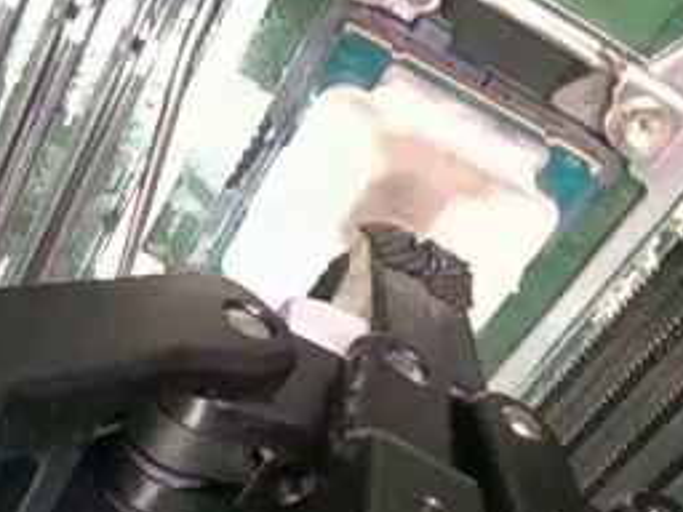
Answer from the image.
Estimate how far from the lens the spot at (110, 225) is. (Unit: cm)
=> 17.7 centimeters.
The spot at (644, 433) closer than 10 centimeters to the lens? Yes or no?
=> No.
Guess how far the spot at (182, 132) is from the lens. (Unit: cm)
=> Roughly 16.7 centimeters from the viewpoint.
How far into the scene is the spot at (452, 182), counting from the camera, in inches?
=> The depth is 6.4 inches.
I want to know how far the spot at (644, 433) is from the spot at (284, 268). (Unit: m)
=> About 0.076 meters apart.
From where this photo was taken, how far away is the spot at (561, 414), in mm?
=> Around 193 millimeters.
